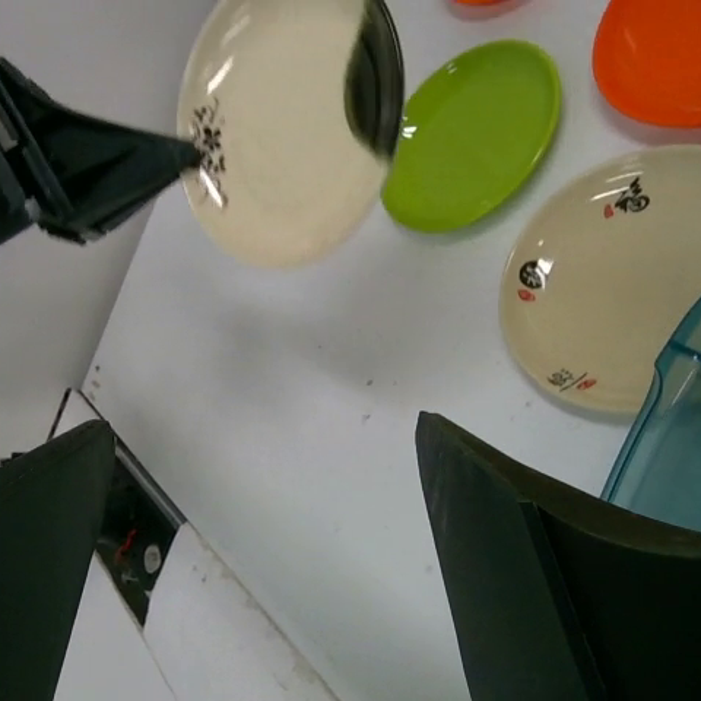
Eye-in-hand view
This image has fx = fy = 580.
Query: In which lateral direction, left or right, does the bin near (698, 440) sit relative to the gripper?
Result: Right.
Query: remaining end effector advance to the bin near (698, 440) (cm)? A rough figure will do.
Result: 7 cm.
